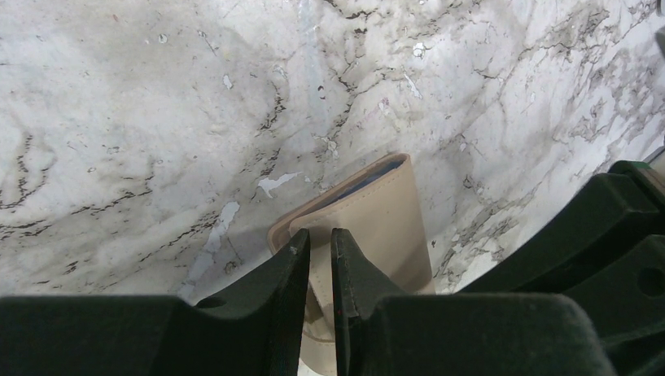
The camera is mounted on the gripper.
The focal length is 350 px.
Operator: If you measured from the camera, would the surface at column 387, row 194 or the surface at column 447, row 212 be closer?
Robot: The surface at column 387, row 194 is in front.
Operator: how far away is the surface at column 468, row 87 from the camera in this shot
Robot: 207 mm from the camera.
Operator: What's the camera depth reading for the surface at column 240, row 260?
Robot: Approximately 150 mm.
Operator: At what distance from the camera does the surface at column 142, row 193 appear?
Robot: It's 120 mm away.
